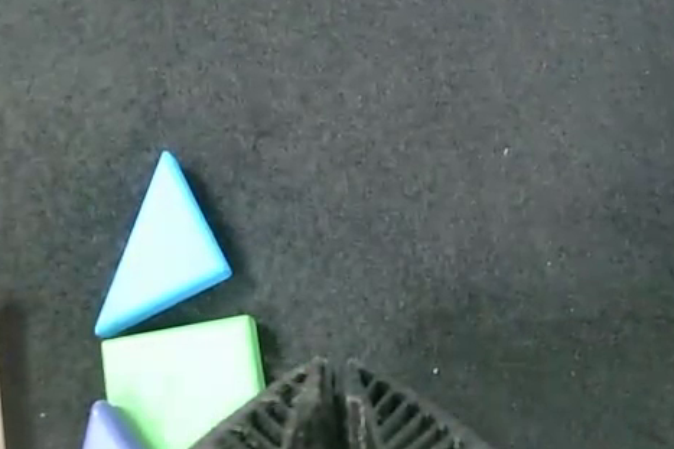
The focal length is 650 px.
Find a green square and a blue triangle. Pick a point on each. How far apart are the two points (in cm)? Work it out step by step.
Green square: at (175, 381), depth ≈ 15.6 cm
Blue triangle: at (172, 260), depth ≈ 16.0 cm
Difference in the image plane ≈ 2.9 cm
Depth difference = 16.0 − 15.6 = 0.4 cm
Distance = √(difference in the image plane² + depth difference²) = √(2.9² + 0.4²) = 2.9 cm
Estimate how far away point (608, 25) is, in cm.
17.7
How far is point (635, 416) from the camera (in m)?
0.16
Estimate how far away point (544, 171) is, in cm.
17.1
